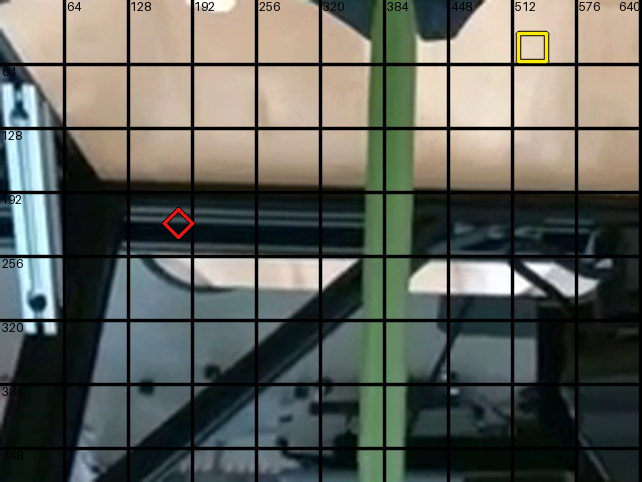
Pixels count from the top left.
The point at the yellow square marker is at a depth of 47.0 cm.
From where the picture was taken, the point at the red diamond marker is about 68.3 cm away.
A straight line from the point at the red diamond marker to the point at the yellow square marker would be 31.0 cm long.
